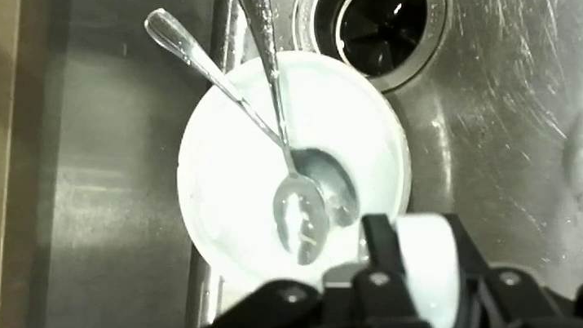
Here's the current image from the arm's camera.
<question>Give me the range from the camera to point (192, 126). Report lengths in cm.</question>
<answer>43.4 cm</answer>
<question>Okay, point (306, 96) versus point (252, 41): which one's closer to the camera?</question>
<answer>point (306, 96)</answer>
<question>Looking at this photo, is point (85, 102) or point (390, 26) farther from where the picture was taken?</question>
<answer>point (390, 26)</answer>
